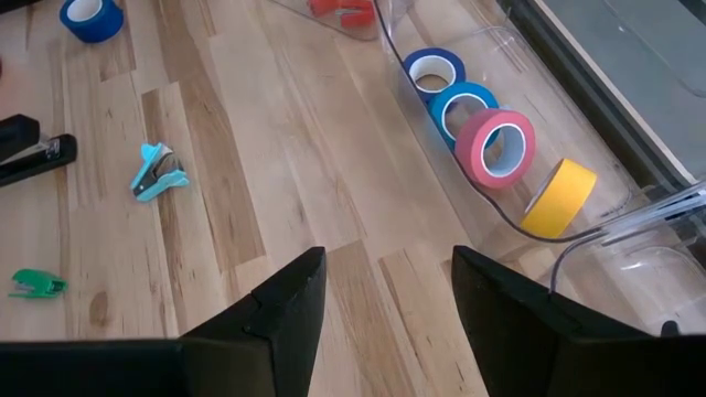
If you listed the objects in the order a Hebrew reader scans a line, which comes first, the yellow tape roll at (x=559, y=199) or the teal staple remover at (x=160, y=175)?
the yellow tape roll
Shove the yellow tape roll at (x=559, y=199) toward the teal staple remover at (x=160, y=175): does it go left or right in this picture?
left
